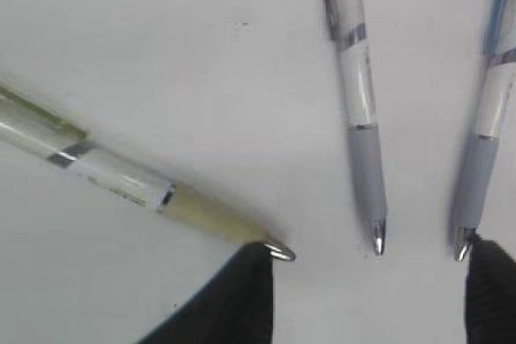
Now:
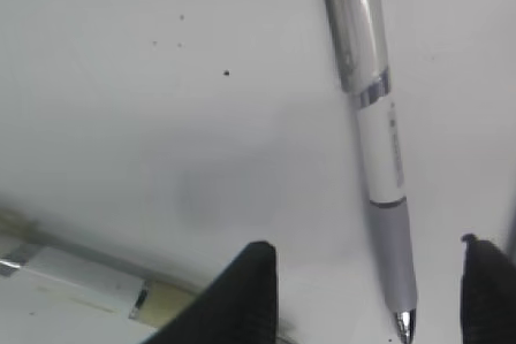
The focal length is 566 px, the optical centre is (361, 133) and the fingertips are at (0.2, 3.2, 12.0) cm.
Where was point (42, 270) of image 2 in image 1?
[91, 164]
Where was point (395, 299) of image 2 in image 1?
[369, 209]
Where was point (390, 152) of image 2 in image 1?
[366, 84]
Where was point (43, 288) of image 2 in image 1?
[91, 178]
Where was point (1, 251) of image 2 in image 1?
[61, 146]
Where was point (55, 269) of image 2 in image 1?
[101, 165]
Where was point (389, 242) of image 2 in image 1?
[365, 157]
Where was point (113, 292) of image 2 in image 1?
[145, 188]
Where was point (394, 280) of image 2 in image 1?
[367, 192]
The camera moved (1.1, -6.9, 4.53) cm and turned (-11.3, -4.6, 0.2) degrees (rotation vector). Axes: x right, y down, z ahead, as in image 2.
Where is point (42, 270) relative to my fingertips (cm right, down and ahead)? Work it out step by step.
Same point in image 1: (91, 164)
Lens distortion: small
Corrected for the turn = (91, 164) rotated by (11.3, 4.6, -0.2) degrees = (143, 53)
Parallax in y = 53 - 270 = -217 px
Pixels from centre = 53 - 133 = -80 px
Depth = (focal length * move down - pixels from centre * move ahead) / parallax = (566 * (-6.9) - (-80) * 4.53) / (-217) = (-3905.4 - (-362.4)) / (-217) = -3543 / (-217) = 16.3 cm
Right of the camera = (x - centre x) * depth / focal length = (42 - 361) * 16.3 / 566 = -9.2 cm
Down from the camera = (y - centre y) * depth / focal length = (270 - 133) * 16.3 / 566 = 3.9 cm
From the fingertips = (right, down, depth) - fingertips = (-9.2, 3.9, 16.3) - (0.2, 3.2, 12.0) = (-9.4, 0.7, 4.3) cm
Between the fingers? no
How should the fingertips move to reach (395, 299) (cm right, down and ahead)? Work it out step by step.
Same point in image 1: (369, 209)
Lens distortion: small
Corrected for the turn = (369, 209) rotated by (11.3, 4.6, -0.2) degrees = (415, 97)
Parallax in y = 97 - 299 = -202 px
Pixels from centre = 97 - 133 = -36 px
Depth = (focal length * move down - pixels from centre * move ahead) / parallax = (566 * (-6.9) - (-36) * 4.53) / (-202) = (-3905.4 - (-163.08)) / (-202) = -3742.32 / (-202) = 18.5 cm
Right of the camera = (x - centre x) * depth / focal length = (395 - 361) * 18.5 / 566 = 1.1 cm
Down from the camera = (y - centre y) * depth / focal length = (299 - 133) * 18.5 / 566 = 5.4 cm
From the fingertips = (right, down, depth) - fingertips = (1.1, 5.4, 18.5) - (0.2, 3.2, 12.0) = (0.9, 2.2, 6.5) cm
Between the fingers? no
